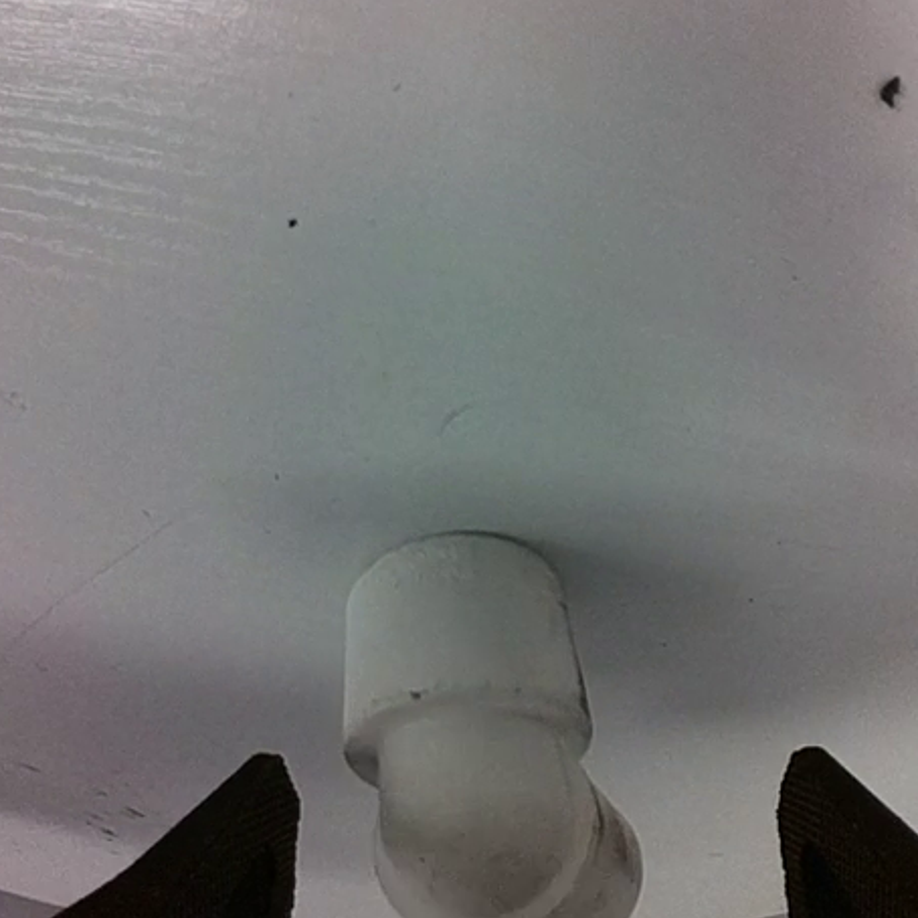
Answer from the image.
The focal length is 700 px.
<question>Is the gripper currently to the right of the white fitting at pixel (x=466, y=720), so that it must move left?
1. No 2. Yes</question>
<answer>2</answer>
